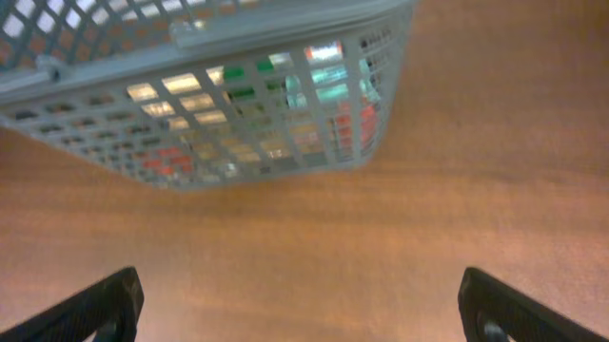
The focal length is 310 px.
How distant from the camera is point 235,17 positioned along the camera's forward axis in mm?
178

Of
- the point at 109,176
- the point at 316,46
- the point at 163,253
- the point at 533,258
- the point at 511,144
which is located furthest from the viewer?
the point at 109,176

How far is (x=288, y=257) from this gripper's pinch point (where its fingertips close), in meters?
0.31

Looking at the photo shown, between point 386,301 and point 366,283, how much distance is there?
29 millimetres

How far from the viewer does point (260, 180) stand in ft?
1.48

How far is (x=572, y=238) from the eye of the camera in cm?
33.6

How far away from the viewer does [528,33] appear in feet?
1.52

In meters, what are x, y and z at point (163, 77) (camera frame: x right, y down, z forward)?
(-0.094, -0.063, 0.209)

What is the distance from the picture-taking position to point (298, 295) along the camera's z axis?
0.37 meters

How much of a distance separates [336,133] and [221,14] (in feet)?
0.93

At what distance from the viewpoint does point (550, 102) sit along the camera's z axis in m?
0.41

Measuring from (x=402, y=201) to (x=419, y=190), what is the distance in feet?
0.09

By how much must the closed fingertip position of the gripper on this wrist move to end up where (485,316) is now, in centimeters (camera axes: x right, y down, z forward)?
(4.9, 0.4, -1.4)

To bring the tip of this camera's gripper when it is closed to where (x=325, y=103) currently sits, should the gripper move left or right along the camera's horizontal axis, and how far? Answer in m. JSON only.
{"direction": "right", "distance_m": 0.021}

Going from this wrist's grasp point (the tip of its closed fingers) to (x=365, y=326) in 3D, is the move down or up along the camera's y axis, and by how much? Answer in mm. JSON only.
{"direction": "down", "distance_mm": 140}

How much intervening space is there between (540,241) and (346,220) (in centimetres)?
21.7

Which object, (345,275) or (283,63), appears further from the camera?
(345,275)

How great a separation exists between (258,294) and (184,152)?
0.20 meters

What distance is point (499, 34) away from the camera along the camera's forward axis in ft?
1.55

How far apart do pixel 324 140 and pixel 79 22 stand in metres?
0.35

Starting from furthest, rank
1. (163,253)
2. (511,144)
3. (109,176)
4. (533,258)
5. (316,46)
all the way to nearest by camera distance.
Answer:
1. (109,176)
2. (163,253)
3. (511,144)
4. (533,258)
5. (316,46)

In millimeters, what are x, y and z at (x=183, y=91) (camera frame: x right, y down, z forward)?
(-90, -60, 234)

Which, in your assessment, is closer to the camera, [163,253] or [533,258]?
[533,258]

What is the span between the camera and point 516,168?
38.2 centimetres

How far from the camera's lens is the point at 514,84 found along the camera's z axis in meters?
0.43

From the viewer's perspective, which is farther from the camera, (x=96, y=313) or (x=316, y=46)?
(x=316, y=46)

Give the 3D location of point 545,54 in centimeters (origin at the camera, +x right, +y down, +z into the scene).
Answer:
(35.2, -16.7, 44.1)
